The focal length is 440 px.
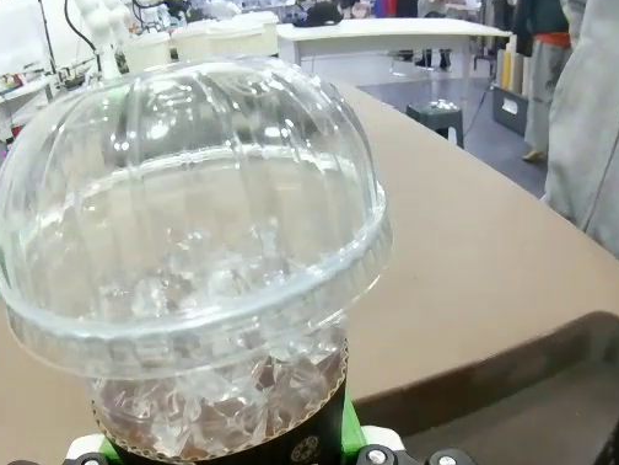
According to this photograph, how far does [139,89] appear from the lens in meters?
0.081

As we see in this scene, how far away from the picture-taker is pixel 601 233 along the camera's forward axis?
440 mm

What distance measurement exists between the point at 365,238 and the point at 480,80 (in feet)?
17.262

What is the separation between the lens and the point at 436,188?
1.627 ft

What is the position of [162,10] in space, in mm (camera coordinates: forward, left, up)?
(2415, 881, 1387)

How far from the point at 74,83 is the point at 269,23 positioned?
6.890ft

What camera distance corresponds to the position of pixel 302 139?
86mm

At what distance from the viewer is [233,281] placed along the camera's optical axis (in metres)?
0.077

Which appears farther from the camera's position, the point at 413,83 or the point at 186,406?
the point at 413,83

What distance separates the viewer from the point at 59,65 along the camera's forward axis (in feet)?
7.524

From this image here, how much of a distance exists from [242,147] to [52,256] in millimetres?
41

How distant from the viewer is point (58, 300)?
2.82 inches

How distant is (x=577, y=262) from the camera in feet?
1.196

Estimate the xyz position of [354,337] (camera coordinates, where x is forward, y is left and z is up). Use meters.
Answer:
(0.310, -0.032, -0.074)

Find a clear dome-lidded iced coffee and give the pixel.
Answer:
(194, 261)

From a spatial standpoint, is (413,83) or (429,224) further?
(413,83)

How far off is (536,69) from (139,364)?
3098 millimetres

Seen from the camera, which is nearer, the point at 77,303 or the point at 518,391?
the point at 77,303
